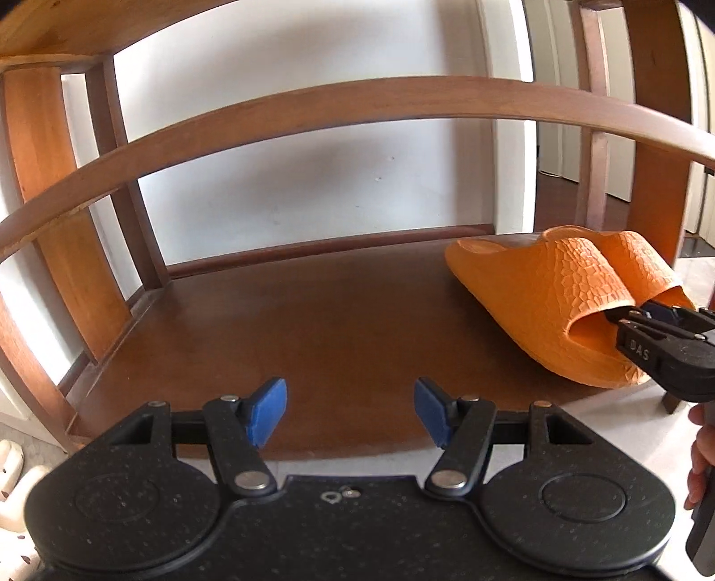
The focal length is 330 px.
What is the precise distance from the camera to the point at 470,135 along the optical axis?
409 millimetres

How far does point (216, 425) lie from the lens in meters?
0.08

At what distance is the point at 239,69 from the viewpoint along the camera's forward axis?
0.36 m

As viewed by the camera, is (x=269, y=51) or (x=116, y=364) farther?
(x=269, y=51)

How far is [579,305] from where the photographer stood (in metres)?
0.18

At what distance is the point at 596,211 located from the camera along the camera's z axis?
35.8cm

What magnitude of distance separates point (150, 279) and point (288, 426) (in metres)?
0.34

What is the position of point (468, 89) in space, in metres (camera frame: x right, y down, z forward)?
(0.037, -0.069, 0.086)

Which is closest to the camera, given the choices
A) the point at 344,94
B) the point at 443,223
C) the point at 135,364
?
the point at 344,94

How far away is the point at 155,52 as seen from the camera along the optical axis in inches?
12.95

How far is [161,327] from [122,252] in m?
0.18

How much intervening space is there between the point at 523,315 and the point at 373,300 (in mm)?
149

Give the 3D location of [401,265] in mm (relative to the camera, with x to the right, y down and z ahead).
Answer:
(55, -43, 371)

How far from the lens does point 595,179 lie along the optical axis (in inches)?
13.18

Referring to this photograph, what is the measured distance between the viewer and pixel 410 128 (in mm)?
410

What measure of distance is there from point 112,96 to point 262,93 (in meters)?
0.21

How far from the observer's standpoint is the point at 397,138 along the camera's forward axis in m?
0.42

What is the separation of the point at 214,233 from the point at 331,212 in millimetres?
198

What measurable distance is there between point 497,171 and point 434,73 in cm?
16.8

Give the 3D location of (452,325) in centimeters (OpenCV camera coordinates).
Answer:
(8.4, 1.8, 27.3)

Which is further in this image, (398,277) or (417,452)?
(398,277)

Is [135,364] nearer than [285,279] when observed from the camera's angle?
Yes

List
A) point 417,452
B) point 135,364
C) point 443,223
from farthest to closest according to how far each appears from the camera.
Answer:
point 443,223 > point 135,364 > point 417,452
